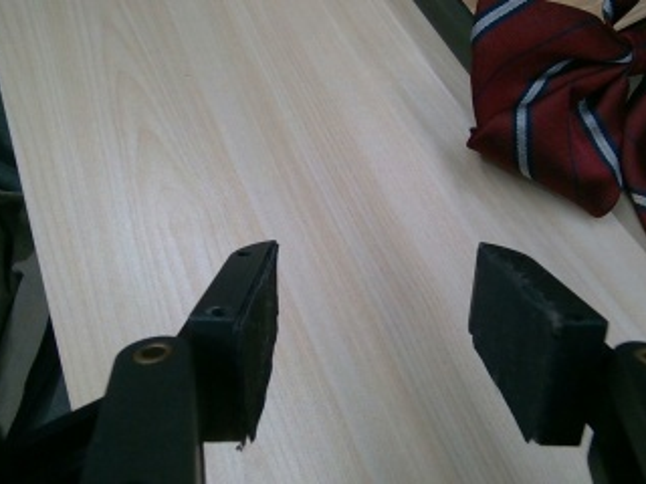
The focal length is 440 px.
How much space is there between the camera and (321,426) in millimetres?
175

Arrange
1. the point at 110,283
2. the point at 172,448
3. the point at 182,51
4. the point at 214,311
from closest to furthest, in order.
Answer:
1. the point at 172,448
2. the point at 214,311
3. the point at 110,283
4. the point at 182,51

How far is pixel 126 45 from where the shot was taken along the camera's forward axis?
9.85 inches

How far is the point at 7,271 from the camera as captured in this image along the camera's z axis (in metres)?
0.28

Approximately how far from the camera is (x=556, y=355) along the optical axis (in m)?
0.07

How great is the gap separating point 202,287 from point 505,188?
143 mm

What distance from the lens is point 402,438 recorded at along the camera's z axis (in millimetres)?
170

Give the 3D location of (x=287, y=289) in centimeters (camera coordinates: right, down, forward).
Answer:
(-1.6, 2.1, 19.4)

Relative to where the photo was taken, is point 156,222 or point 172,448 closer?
point 172,448

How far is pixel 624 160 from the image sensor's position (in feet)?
0.57

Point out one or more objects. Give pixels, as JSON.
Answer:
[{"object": "striped bow tie", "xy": [632, 132]}]

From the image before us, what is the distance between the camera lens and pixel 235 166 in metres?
0.22

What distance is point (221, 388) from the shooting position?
75 mm

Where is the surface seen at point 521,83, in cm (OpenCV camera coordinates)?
(7.9, -6.3, 17.3)

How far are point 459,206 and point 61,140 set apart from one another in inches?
8.23

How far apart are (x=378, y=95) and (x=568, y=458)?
176mm

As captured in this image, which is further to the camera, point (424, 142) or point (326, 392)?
point (424, 142)

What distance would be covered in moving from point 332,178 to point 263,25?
102 millimetres
